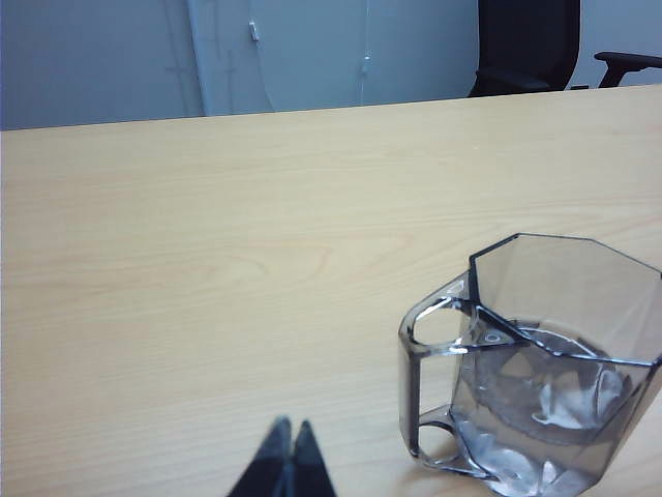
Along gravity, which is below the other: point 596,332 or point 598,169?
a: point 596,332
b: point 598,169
b
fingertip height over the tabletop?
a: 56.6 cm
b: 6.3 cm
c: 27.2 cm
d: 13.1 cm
d
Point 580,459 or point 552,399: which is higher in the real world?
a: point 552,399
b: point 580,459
a
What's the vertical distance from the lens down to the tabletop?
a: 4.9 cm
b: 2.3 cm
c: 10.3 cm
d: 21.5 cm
d
